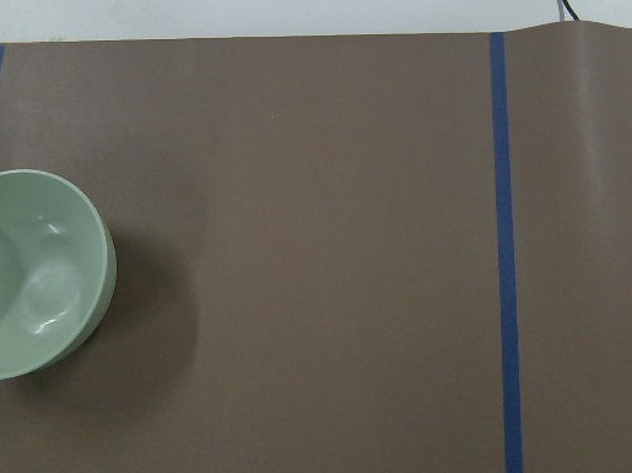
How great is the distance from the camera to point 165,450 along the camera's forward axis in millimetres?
366

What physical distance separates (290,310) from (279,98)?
16.0 cm

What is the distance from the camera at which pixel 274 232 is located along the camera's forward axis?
1.308ft

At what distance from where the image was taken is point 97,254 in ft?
1.256

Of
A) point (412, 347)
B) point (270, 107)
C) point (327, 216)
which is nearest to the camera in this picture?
point (412, 347)

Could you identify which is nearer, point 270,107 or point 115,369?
point 115,369

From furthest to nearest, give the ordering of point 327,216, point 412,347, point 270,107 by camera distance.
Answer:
1. point 270,107
2. point 327,216
3. point 412,347

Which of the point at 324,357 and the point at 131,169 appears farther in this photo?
the point at 131,169

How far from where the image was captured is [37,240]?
406 mm

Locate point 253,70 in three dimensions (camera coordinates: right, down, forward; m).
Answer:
(-0.048, -0.128, 0.436)

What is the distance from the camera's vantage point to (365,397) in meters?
0.363

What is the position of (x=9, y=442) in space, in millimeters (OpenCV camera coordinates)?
(-205, 139, 376)

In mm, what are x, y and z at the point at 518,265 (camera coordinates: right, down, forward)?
(132, 19, 376)

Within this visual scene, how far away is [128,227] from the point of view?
410mm

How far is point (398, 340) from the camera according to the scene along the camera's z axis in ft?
1.216

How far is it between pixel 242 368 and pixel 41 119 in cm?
25.5

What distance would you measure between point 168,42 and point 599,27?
32.3 cm

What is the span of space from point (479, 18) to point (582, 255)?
0.889 ft

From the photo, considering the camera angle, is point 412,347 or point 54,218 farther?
point 54,218

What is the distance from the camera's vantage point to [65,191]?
36.9 cm

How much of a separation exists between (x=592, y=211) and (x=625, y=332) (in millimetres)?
80

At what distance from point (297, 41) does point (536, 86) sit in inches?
7.04

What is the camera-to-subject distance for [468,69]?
418mm
